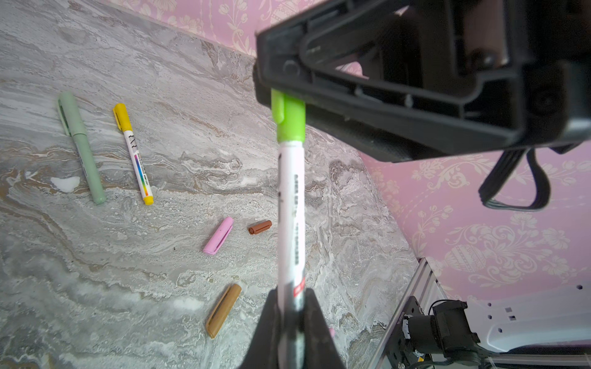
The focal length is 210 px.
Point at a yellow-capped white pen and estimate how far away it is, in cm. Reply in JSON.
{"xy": [134, 153], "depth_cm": 26.9}
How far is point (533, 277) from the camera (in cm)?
55.5
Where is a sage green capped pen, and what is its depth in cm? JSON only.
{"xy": [82, 147], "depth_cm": 23.5}
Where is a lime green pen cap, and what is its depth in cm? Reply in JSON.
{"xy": [289, 121], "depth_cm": 7.8}
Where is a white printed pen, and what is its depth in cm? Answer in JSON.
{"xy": [289, 208], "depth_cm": 7.9}
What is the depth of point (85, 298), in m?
0.194
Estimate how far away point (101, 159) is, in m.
0.251
